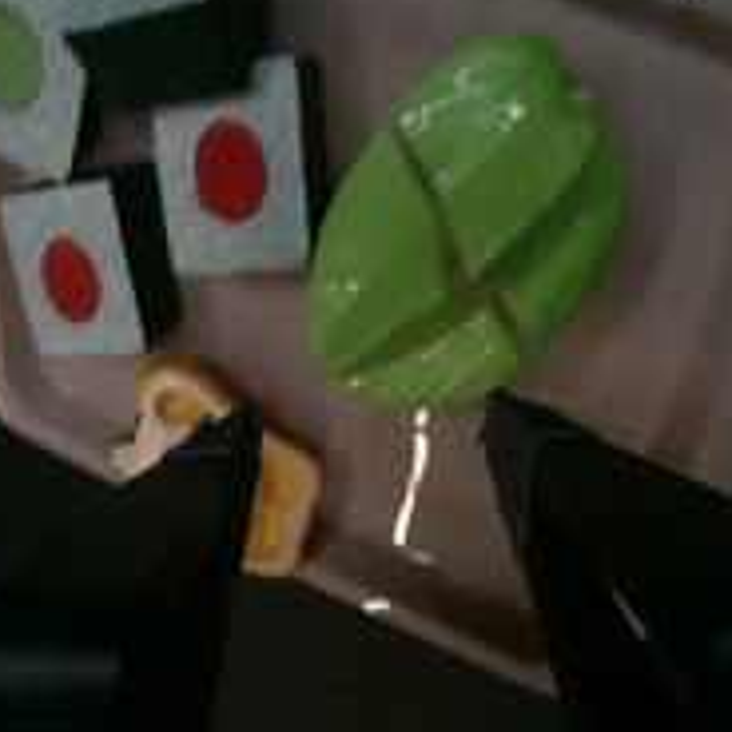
pixel (539,73) range from camera:
13.0 centimetres.
direct distance pixel (722,328)–pixel (284,598):
15.6 centimetres.
pixel (284,598) behind pixel (276,371) (depth):
3.8 centimetres.
pixel (244,722)–pixel (276,371) distance:
13.1 centimetres.
camera-nearest of pixel (244,722) and pixel (543,379):
Pixel (543,379).
Distance (pixel (543,379), pixel (208,264)):
9.2 centimetres.
